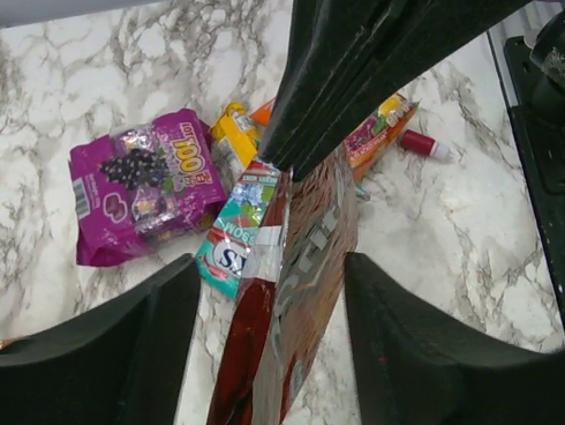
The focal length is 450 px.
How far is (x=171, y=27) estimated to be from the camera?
62.5 centimetres

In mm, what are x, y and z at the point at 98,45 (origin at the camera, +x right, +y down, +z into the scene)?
(-259, -235, 637)

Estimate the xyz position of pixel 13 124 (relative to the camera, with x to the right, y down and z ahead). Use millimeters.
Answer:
(-366, -120, 615)

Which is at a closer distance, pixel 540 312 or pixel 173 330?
pixel 173 330

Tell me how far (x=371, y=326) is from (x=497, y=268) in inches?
16.43

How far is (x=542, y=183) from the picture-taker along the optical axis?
467mm

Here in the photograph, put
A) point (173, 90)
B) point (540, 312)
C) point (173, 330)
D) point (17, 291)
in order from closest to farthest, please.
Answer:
1. point (173, 330)
2. point (540, 312)
3. point (17, 291)
4. point (173, 90)

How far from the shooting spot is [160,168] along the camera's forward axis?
48.7 centimetres

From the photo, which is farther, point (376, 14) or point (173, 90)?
point (173, 90)

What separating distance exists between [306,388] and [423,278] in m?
0.160

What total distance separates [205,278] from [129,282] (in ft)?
1.400

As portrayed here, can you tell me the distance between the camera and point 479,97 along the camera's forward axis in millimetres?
514

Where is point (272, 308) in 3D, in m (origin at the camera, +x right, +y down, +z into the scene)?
(-0.003, 0.027, 0.128)

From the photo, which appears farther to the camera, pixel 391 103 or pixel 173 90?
pixel 173 90

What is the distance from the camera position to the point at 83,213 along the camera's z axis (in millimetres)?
487

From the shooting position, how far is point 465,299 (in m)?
0.446

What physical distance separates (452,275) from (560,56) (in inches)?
8.80

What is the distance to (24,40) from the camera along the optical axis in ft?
2.177

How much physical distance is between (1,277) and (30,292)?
4.6 cm

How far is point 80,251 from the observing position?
1.574ft

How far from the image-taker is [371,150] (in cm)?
47.7

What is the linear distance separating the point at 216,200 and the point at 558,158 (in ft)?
1.192

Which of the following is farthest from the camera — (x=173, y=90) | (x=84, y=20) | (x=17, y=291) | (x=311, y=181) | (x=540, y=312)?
(x=84, y=20)
